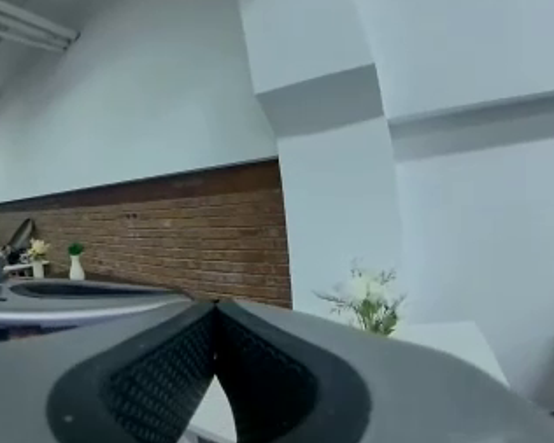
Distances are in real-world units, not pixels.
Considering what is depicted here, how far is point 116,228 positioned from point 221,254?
79.8cm

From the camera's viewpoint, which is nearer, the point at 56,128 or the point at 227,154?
the point at 227,154

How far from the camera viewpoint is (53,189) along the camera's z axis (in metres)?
1.548

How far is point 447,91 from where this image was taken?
2.433ft

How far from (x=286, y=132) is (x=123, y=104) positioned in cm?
99.8

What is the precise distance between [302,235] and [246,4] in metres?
0.863

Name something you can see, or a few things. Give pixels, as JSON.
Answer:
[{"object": "flowers", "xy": [367, 298]}]

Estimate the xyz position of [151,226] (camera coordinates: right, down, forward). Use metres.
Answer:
(-0.704, 0.046, 1.397)

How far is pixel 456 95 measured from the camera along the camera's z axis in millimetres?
735

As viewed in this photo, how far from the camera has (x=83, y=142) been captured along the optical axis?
4.493ft

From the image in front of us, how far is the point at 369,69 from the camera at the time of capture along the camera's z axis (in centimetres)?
72.2

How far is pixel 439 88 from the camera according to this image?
2.455 feet

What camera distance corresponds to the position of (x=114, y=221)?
1507 mm

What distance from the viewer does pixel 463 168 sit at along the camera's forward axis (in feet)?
2.801

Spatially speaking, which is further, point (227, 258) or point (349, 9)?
point (227, 258)

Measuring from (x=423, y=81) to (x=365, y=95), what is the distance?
208mm

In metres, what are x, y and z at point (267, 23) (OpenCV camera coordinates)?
(-0.007, -0.660, 0.743)

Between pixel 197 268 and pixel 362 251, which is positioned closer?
pixel 362 251
